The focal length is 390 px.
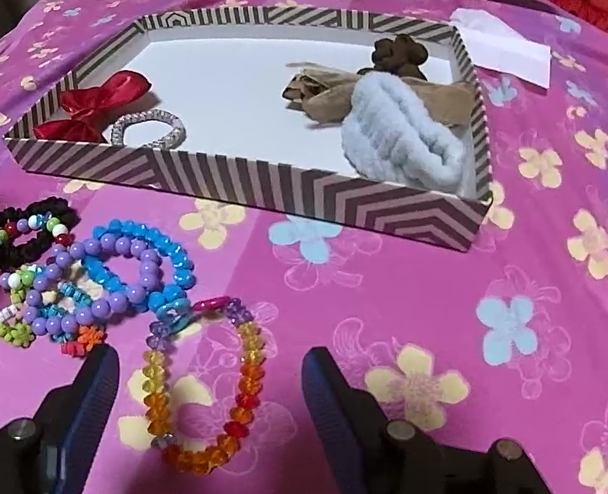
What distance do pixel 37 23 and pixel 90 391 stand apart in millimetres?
770

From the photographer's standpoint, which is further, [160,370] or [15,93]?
[15,93]

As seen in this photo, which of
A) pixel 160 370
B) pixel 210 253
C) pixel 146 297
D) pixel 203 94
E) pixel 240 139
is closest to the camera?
pixel 160 370

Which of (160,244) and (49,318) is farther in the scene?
(160,244)

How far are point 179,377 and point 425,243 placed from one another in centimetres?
13.9

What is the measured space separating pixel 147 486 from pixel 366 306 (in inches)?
4.95

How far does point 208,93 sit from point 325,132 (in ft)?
0.360

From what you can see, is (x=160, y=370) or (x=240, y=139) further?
(x=240, y=139)

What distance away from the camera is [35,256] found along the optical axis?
19.8 centimetres

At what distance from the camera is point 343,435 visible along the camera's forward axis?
84 mm

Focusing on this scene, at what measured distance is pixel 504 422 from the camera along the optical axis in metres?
0.144

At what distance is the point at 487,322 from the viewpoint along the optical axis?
0.173 meters

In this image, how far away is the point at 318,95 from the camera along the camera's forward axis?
0.235m

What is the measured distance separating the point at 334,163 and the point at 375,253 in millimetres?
68

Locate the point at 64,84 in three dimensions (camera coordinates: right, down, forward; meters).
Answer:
(-0.203, -0.148, 0.275)

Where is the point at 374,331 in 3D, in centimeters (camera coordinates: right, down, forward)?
(3.3, 3.8, 17.3)

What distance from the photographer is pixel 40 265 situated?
18.1cm

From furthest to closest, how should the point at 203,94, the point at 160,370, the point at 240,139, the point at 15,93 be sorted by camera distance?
the point at 15,93, the point at 203,94, the point at 240,139, the point at 160,370

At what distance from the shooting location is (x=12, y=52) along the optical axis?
0.471 metres

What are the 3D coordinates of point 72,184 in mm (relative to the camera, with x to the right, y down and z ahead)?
(-164, -47, 242)

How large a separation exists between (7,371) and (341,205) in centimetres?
19.8

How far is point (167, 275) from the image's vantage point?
192mm

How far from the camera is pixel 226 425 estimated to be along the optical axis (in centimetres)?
14.1
